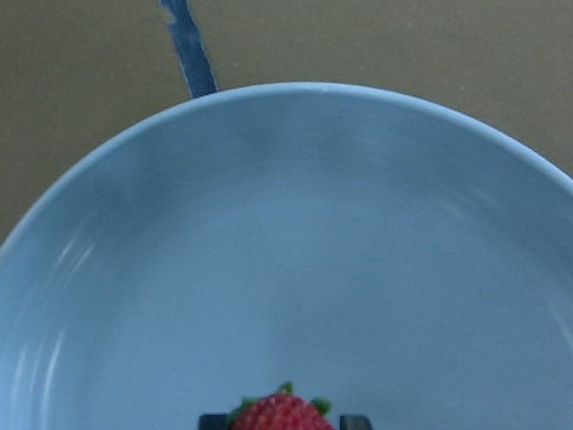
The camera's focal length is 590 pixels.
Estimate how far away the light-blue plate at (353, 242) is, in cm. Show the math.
Real size ≈ 8.5 cm
Opposite edges: (288, 84), (288, 378)
Size in the image = 378 - 84 = 294 px
Distance from the camera = focal length * real size / size in the image = 590 * 8.5 / 294 = 17.1 cm
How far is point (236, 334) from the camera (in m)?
0.174
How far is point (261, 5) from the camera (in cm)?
19.3
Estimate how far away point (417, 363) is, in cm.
16.4
